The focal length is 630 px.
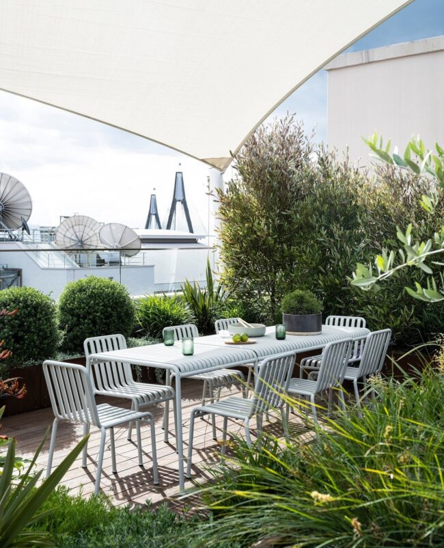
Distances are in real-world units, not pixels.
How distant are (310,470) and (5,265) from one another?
5.34 meters

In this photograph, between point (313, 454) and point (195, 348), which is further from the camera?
point (195, 348)

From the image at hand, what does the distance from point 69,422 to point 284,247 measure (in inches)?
143

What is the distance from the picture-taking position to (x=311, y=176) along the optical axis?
8148mm

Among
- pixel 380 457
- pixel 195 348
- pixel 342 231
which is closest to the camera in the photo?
pixel 380 457

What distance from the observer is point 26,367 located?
6.23 meters

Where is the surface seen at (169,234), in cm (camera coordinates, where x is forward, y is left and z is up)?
(3347, 278, 213)

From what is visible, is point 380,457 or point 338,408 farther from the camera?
point 338,408

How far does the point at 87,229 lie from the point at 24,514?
52.2ft

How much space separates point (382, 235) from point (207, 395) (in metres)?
2.97

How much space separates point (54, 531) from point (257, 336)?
299 centimetres

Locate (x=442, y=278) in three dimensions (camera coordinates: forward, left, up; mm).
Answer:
(2844, -1000, -20)

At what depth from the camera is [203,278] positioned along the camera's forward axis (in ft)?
30.1

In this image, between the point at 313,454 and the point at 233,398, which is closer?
the point at 313,454

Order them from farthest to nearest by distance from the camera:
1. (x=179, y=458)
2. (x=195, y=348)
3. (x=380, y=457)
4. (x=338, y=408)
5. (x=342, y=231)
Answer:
(x=342, y=231) → (x=195, y=348) → (x=179, y=458) → (x=338, y=408) → (x=380, y=457)

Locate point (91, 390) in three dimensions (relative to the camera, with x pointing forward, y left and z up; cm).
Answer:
(391, 81, -72)

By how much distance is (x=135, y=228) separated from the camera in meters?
33.5

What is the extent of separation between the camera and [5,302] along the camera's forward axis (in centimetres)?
614

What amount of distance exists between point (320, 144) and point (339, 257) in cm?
169

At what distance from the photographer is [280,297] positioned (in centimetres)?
844

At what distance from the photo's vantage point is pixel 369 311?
24.4 ft

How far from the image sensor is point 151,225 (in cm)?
3594

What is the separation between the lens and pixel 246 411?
4.18 metres
